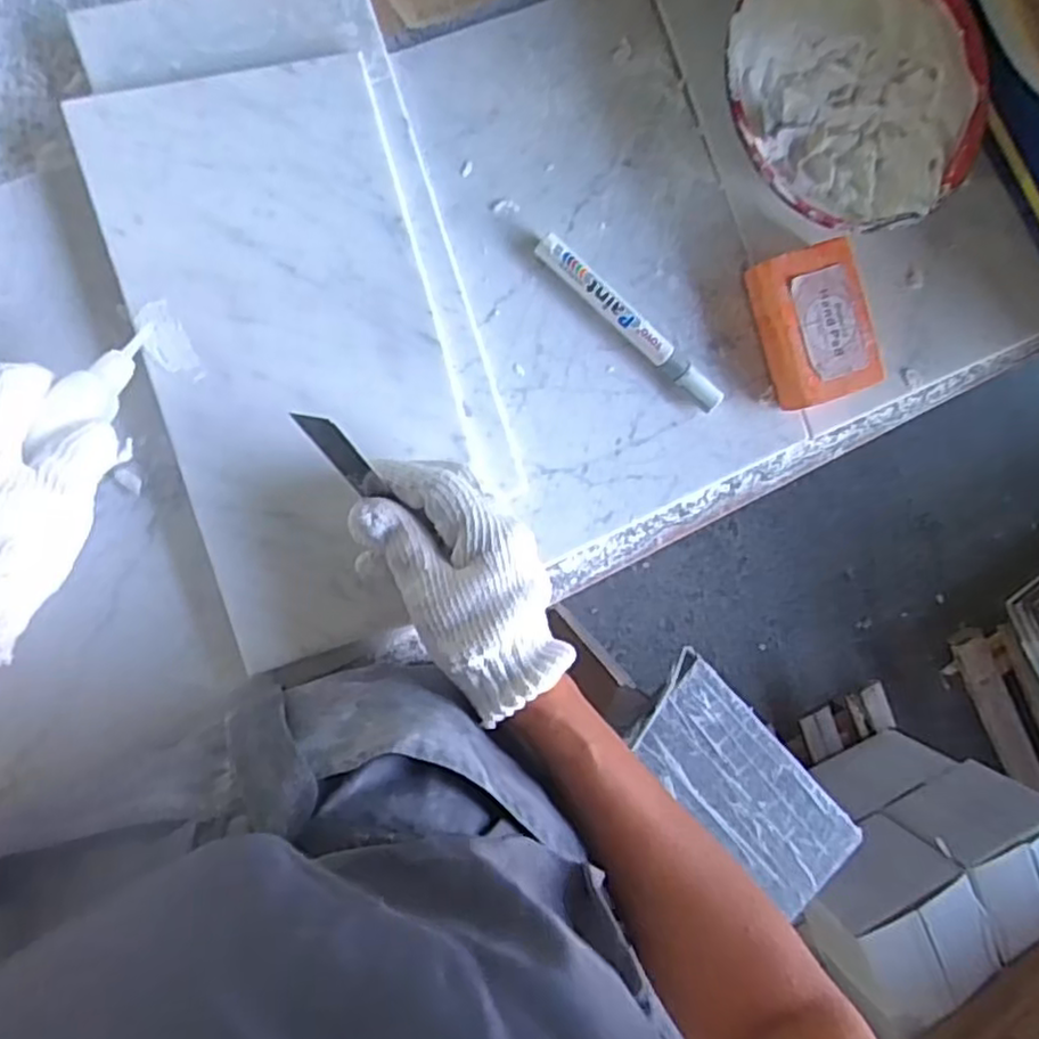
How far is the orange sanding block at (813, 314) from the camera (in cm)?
47.5
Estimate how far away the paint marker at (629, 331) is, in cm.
45.9
